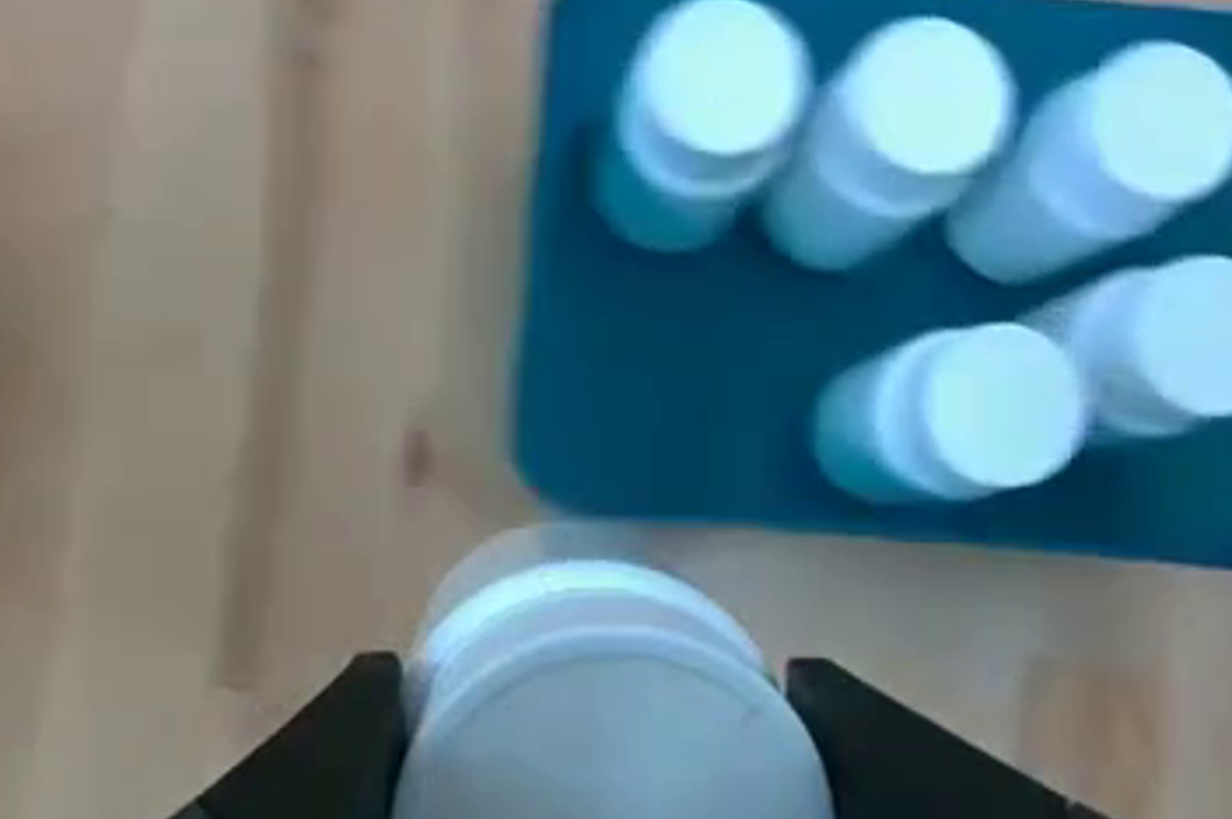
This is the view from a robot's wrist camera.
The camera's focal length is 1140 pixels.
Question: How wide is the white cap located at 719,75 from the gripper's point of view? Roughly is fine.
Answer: Close to 4 centimetres.

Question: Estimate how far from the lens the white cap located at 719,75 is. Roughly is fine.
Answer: The white cap located at 719,75 sits about 24 centimetres away.

